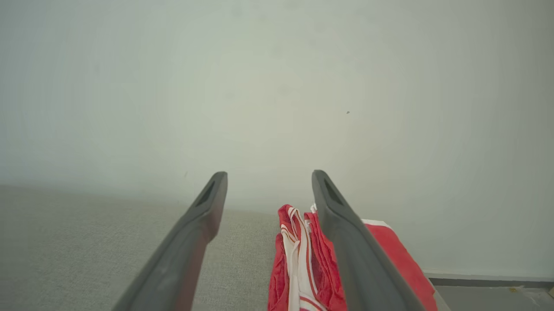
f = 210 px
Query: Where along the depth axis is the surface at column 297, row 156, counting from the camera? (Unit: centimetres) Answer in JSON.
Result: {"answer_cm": 54.5}
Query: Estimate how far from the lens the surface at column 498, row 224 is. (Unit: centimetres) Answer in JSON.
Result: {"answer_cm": 62.2}
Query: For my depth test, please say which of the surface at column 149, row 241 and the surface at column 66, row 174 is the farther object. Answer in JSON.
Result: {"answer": "surface at column 66, row 174"}
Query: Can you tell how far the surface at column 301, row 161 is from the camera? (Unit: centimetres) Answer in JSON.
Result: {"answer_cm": 54.9}
